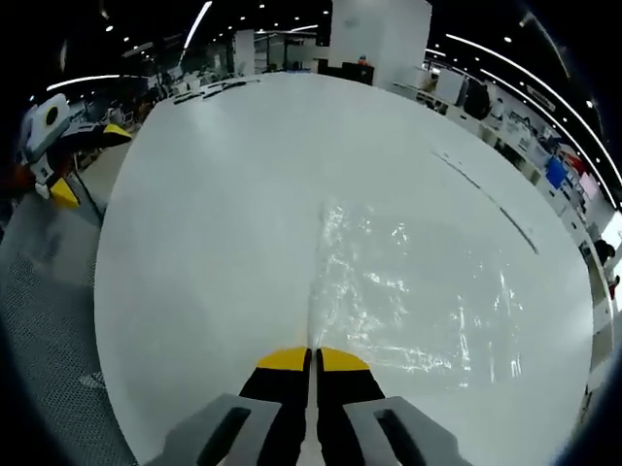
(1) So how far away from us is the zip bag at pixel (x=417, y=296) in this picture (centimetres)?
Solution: 15.1 cm
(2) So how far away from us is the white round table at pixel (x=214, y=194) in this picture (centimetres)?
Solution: 21.1 cm
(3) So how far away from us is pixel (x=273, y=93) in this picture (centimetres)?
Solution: 55.3 cm
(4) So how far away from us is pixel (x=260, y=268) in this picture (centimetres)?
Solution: 16.0 cm
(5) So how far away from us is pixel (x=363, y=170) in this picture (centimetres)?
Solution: 25.3 cm
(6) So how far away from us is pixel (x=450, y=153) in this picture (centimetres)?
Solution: 35.0 cm
